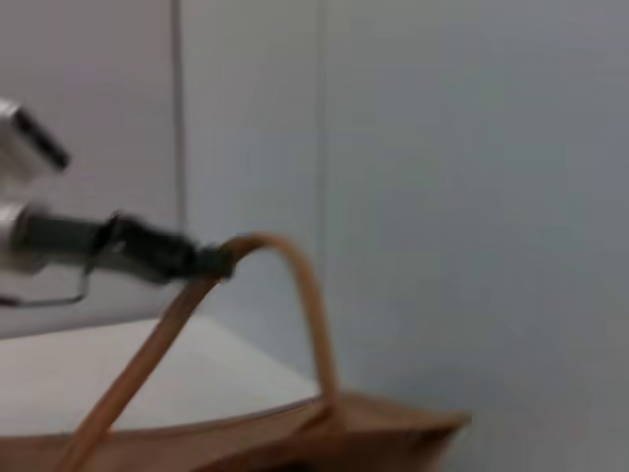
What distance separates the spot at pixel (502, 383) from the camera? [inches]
19.0
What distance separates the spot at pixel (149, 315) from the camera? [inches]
38.4
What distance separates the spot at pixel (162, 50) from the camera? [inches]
35.9
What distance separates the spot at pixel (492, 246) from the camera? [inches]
18.8
